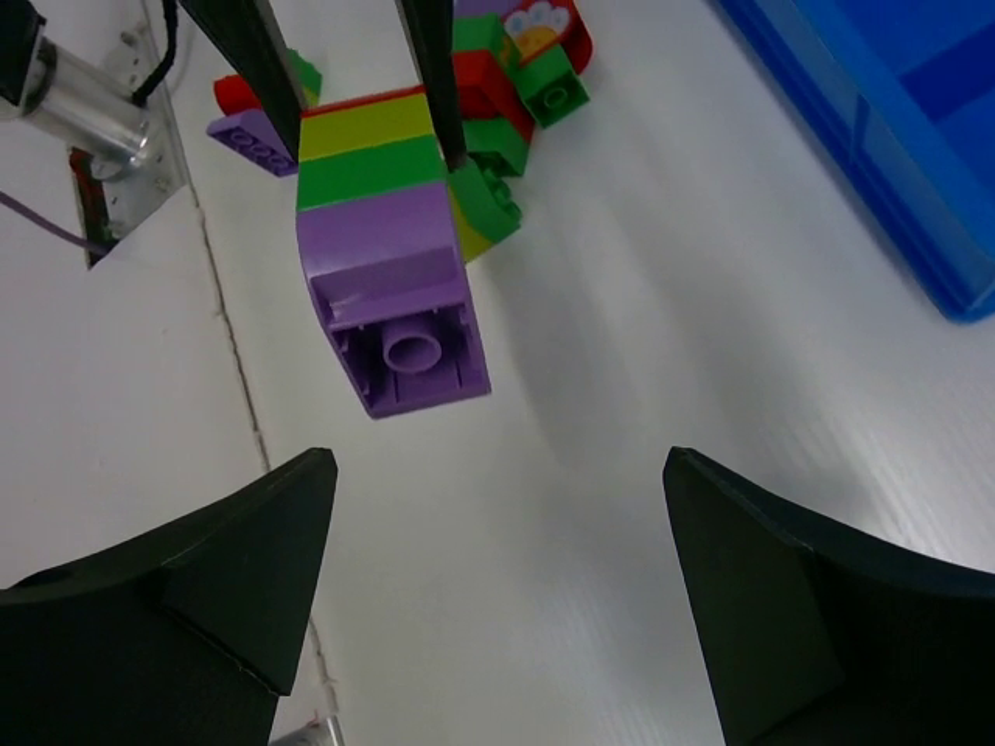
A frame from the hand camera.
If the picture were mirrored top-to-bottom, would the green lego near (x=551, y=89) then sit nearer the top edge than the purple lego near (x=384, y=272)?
No.

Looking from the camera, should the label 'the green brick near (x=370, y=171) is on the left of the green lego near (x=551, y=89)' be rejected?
No.

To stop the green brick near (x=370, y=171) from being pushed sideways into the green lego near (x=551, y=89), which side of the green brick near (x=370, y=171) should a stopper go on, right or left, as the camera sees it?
Right.

